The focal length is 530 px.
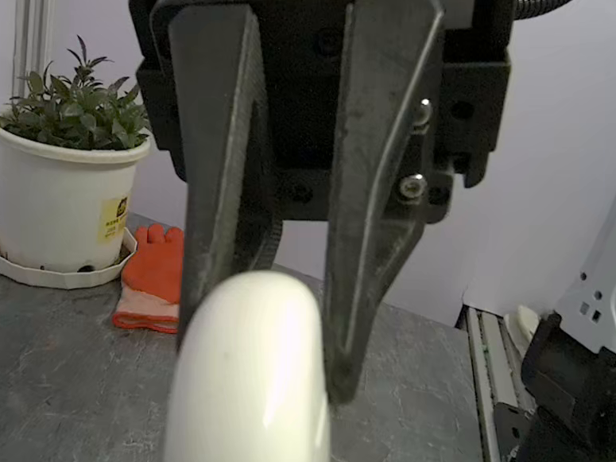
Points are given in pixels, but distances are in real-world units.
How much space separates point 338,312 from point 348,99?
0.041m

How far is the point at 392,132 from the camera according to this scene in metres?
0.105

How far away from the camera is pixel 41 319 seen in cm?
50.6

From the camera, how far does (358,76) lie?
0.111 metres

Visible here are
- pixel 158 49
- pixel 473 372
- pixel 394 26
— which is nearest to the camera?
pixel 394 26

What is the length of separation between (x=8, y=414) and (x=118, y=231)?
0.802 feet

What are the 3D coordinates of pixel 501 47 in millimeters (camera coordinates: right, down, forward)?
(51, -46, 143)

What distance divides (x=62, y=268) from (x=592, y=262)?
0.500m

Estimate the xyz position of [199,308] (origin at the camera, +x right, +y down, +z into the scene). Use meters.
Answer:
(-0.019, 0.013, 0.094)

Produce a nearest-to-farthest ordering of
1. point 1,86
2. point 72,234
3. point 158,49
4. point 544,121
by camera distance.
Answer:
point 158,49 < point 72,234 < point 544,121 < point 1,86

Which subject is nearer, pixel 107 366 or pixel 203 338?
pixel 203 338

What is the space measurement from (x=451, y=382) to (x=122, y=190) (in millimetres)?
410

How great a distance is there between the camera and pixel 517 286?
0.778 metres

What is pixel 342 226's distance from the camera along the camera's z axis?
0.097 metres

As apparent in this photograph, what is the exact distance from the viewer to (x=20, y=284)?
54.9cm

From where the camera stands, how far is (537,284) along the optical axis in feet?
2.531

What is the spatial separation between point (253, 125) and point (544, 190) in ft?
2.250

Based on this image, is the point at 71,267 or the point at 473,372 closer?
the point at 71,267

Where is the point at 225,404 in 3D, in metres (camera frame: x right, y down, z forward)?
(-0.011, 0.022, 0.074)

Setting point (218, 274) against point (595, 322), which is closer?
point (218, 274)

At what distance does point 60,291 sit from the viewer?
0.556 metres

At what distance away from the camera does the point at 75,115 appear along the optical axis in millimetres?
513
